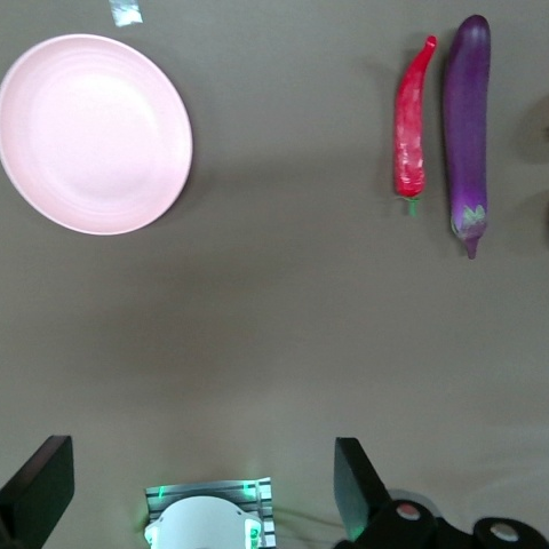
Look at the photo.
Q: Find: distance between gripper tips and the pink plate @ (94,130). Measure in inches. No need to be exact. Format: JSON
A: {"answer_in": 16}
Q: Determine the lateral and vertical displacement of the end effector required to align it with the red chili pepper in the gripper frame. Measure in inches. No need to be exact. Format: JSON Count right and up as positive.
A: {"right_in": 7, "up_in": 9}
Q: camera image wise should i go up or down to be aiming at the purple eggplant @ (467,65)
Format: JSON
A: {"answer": "up"}
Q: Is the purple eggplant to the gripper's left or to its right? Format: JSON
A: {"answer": "right"}
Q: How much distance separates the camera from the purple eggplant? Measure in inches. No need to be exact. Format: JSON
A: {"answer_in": 17}
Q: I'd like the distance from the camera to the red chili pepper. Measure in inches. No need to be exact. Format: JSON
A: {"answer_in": 18}
